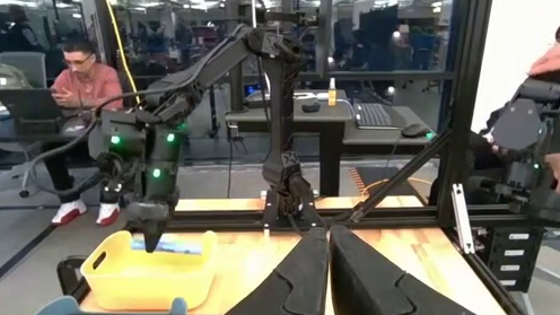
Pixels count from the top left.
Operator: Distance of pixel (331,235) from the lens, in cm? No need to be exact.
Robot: 10 cm, roughly.
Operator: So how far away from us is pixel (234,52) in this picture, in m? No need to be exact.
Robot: Looks like 0.65 m.
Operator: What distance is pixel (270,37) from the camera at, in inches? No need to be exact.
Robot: Depth: 27 in.
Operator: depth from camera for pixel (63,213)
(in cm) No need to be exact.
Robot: I'd estimate 261 cm.
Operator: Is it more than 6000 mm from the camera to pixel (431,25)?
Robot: No
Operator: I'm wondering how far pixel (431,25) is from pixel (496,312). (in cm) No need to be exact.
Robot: Around 339 cm, point to point.
